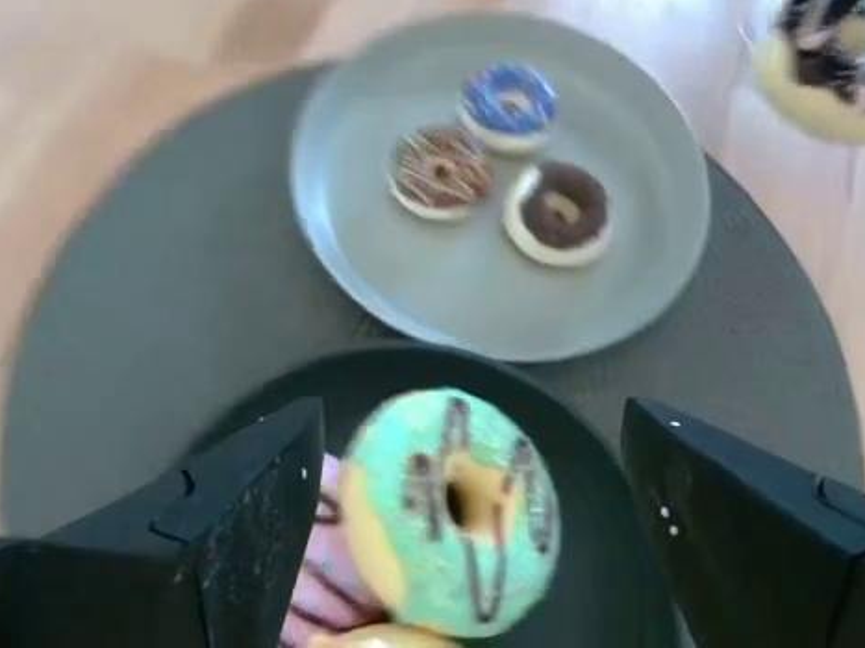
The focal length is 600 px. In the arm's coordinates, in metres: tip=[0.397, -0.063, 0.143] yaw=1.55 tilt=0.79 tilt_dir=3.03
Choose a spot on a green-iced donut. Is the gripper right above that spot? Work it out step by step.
Green-iced donut: pixel (452, 510)
Going straight down, the gripper lands at: (409, 500)
Gap right in the picture ≈ 0.015 m
Gap up in the picture ≈ -0.002 m
Picture right, in the arm's axes = (cos(yaw), sin(yaw)) = (cos(1.55), sin(1.55)) = (0.021, 1.000)
Picture up, in the arm's axes = (-sin(yaw), cos(yaw)) = (-1.000, 0.021)
Move = gap right × picture right + gap up × picture up = 0.015 × (0.021, 1.000) + (-0.002) × (-1.000, 0.021) = (0.002, 0.015) m
Target = tip + move = (0.397, -0.063) + (0.002, 0.015) = (0.399, -0.048) m
Distance to move = √(0.002² + 0.015²) = 0.015 m
Lined up (within 0.02 m)? 0.015 < 0.02, so yes
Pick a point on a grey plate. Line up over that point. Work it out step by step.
Grey plate: pixel (360, 260)
Going straight down, the gripper lands at: (409, 500)
Gap right in the picture ≈ -0.017 m
Gap up in the picture ≈ 0.117 m
Picture right, in the arm's axes = (cos(yaw), sin(yaw)) = (cos(1.55), sin(1.55)) = (0.021, 1.000)
Picture up, in the arm's axes = (-sin(yaw), cos(yaw)) = (-1.000, 0.021)
Move = gap right × picture right + gap up × picture up = -0.017 × (0.021, 1.000) + 0.117 × (-1.000, 0.021) = (-0.117, -0.015) m
Target = tip + move = (0.397, -0.063) + (-0.117, -0.015) = (0.280, -0.078) m
Distance to move = √((-0.117)² + (-0.015)²) = 0.118 m
Lined up before moving (within 0.02 m)? 0.118 ≥ 0.02, so no
